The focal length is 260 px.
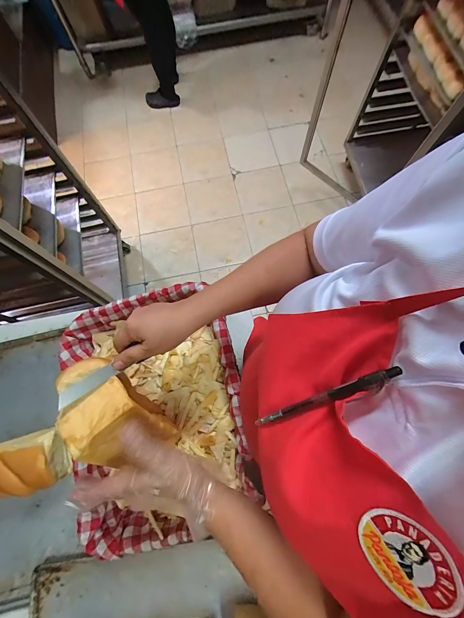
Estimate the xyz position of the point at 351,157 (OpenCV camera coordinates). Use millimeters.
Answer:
(632, -801, 1398)

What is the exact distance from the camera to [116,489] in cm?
30.9

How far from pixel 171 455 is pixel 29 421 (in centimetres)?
40.6

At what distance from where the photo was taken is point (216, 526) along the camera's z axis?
0.296 metres

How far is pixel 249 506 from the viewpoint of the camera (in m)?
0.314

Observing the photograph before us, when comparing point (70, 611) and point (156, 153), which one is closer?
point (70, 611)

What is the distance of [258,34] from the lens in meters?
2.010

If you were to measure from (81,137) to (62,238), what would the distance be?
0.923 metres

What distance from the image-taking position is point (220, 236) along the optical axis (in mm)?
1480

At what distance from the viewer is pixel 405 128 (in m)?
1.436

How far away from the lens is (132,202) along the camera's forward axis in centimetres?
149.4

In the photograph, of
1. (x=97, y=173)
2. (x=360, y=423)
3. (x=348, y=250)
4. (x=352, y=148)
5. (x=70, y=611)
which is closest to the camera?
(x=360, y=423)

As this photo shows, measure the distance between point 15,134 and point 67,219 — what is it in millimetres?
291

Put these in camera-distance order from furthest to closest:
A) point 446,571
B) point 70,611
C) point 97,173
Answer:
point 97,173
point 70,611
point 446,571

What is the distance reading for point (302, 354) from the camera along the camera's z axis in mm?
246

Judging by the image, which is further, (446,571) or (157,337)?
(157,337)

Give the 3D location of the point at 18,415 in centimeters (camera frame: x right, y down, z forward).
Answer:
(-43.4, 21.6, 53.8)

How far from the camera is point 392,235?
0.682 feet

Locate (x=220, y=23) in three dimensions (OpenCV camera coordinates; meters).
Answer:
(-0.075, -1.921, 1.780)

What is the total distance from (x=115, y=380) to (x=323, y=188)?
148.6 cm

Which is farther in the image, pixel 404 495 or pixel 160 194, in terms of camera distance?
pixel 160 194

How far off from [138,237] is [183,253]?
0.877 feet

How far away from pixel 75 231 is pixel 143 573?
1079 mm
